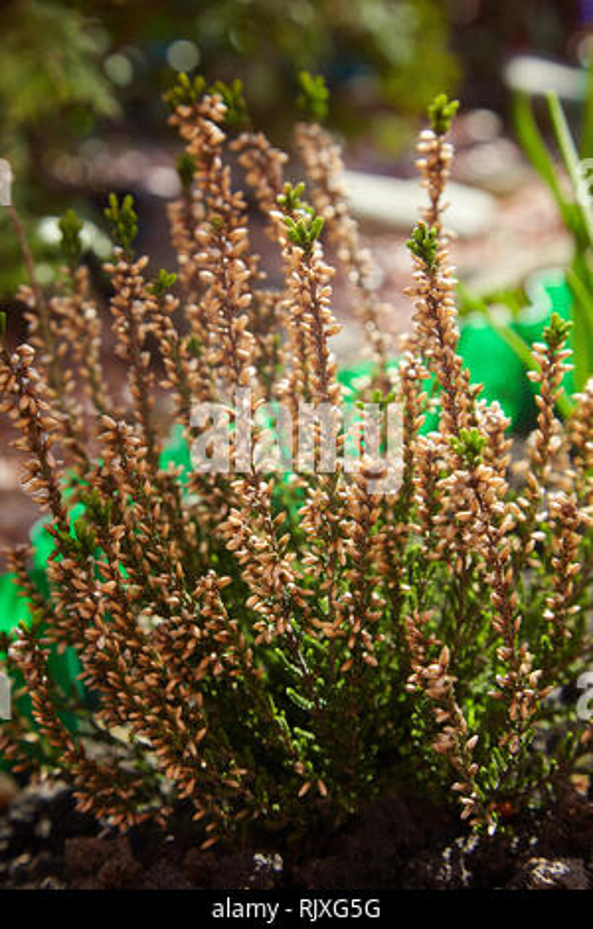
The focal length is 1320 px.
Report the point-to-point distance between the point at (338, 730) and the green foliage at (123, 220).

Around 18.7 cm

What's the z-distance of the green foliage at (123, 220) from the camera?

Around 44.4 cm

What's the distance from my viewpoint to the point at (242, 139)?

Around 47.0 cm

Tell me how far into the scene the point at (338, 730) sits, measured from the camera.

Around 45.1 cm

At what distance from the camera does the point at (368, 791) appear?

Around 46.4 cm

